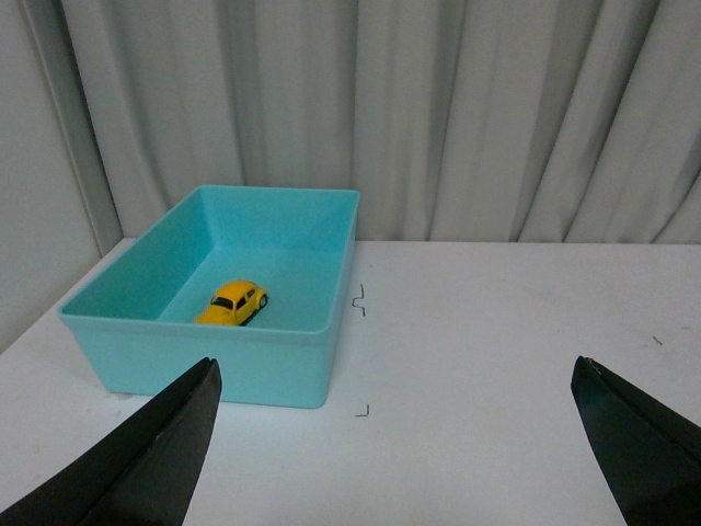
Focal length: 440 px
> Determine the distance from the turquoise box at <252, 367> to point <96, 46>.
Roughly 43.6 centimeters
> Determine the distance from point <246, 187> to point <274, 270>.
Roughly 11.8 centimeters
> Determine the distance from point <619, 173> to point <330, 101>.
Roughly 40.0 centimeters
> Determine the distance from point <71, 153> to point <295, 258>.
Roughly 31.9 centimeters
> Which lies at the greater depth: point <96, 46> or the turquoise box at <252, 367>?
Point <96, 46>
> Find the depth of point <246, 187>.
Roughly 59.2 centimeters
